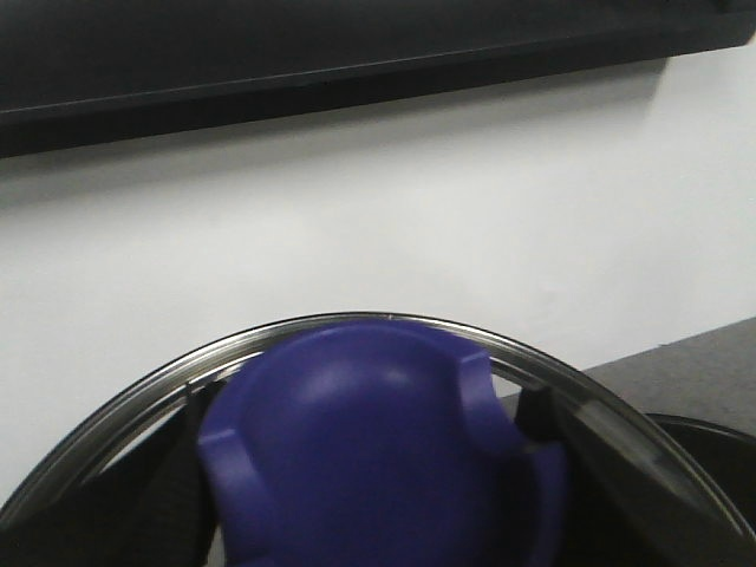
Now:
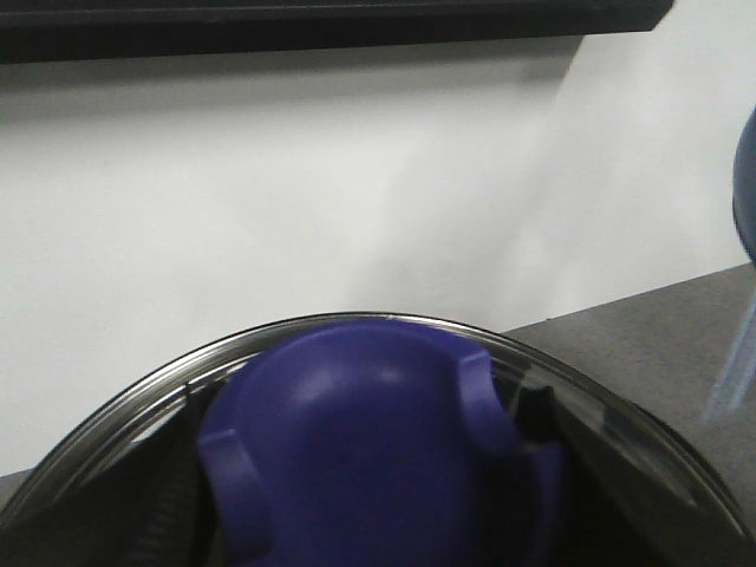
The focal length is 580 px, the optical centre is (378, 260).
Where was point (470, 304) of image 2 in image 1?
[569, 335]
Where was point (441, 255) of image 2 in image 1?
[534, 288]
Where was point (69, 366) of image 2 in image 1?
hidden
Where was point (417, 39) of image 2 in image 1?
[501, 83]
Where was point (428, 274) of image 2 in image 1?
[522, 308]
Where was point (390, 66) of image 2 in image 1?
[472, 108]
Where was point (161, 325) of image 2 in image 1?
hidden
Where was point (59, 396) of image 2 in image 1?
hidden
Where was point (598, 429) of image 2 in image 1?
on the gripper
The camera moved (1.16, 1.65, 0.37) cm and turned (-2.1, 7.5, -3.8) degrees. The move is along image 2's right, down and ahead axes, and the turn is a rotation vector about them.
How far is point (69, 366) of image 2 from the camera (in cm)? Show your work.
Same point in image 1: hidden, so can't triangulate
Estimated depth: about 42.2 cm
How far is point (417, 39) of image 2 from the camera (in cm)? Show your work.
Same point in image 1: (501, 83)
Lens distortion: small
Corrected for the turn = (501, 83) rotated by (2.1, -7.5, 3.8) degrees = (436, 69)
Parallax in y = 69 - 39 = 30 px
Pixels from centre = 69 - 260 = -191 px
Depth = (focal length * move down - pixels from centre * move ahead) / parallax = (580 * 1.65 - (-191) * 0.37) / 30 = (957 - (-70.67)) / 30 = 1027.67 / 30 = 34.3 cm
